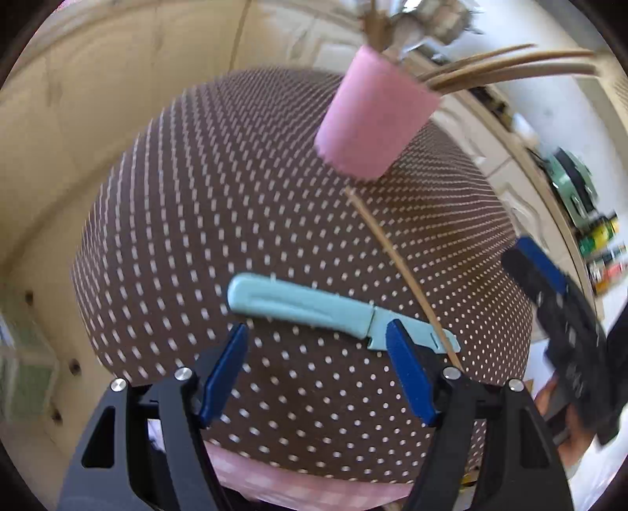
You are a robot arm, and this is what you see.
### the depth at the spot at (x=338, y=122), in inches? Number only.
7.6

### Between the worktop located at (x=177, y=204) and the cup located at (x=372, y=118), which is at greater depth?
cup

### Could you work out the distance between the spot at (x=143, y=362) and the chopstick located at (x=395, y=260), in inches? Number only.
7.7

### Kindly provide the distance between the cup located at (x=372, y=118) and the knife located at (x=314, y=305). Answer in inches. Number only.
6.1

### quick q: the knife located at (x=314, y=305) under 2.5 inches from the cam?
Nope.

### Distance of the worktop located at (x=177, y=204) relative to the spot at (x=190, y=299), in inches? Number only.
2.7

